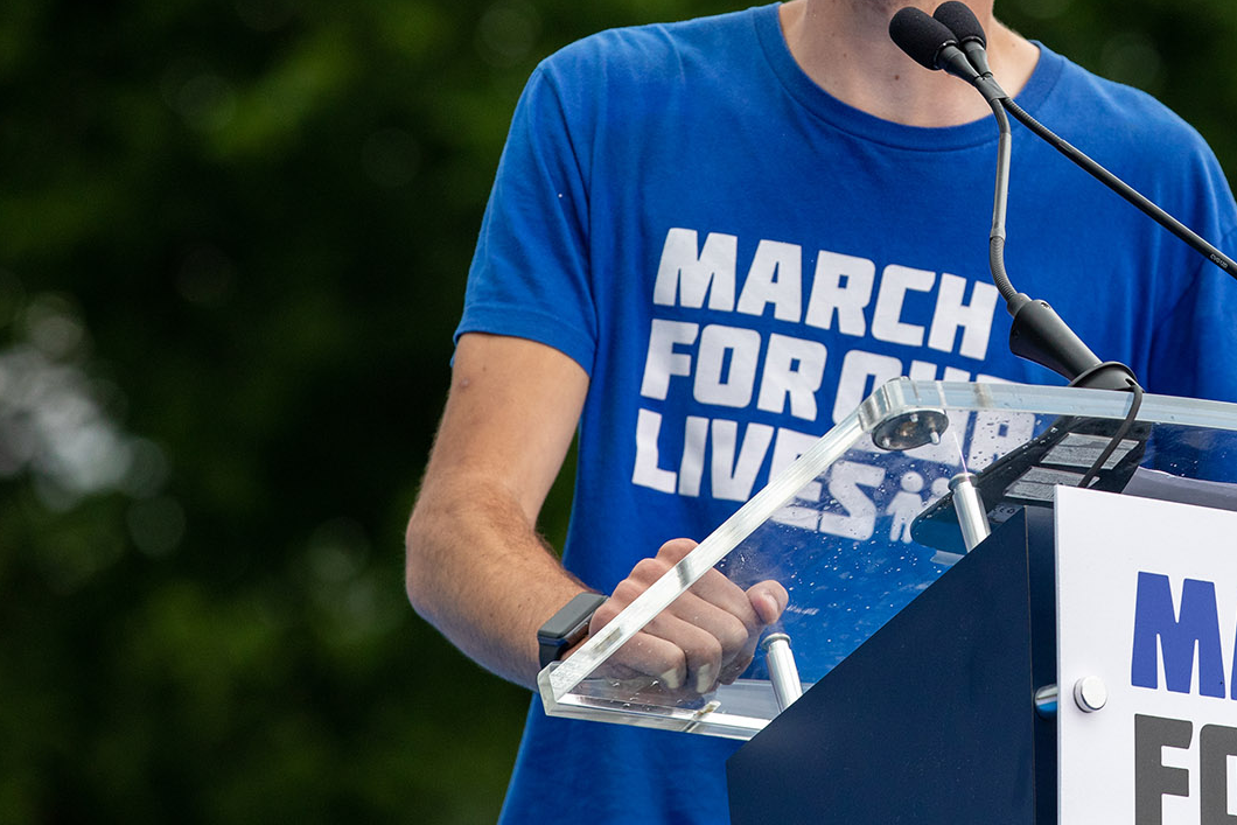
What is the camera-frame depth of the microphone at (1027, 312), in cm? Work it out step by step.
Edges: (916, 9), (1084, 386)
Real span parallel to the image plane: about 19.2 cm
Span in the image = sqrt((1084 - 916)^2 + (386 - 9)^2) = 413 px
Focal length: about 11720 px
Distance = focal length * real span / span in the image = 11720 * 19.2 / 413 = 544.9 cm
